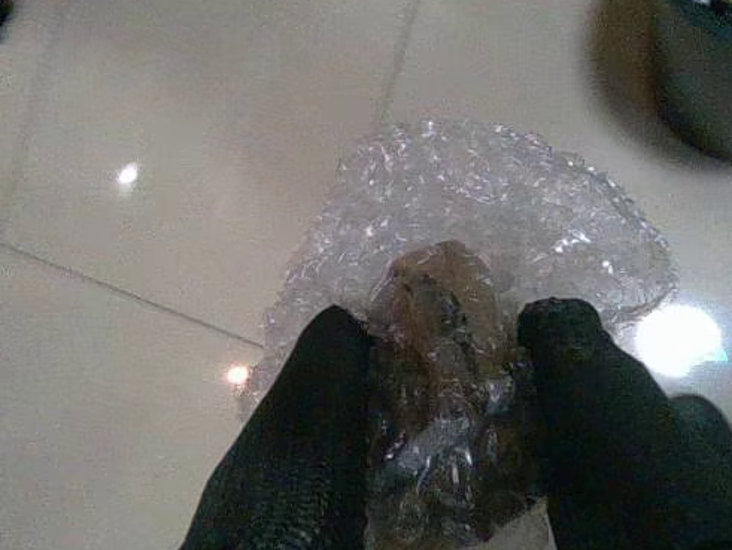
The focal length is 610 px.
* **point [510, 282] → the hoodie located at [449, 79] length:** not found
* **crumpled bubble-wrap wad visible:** yes
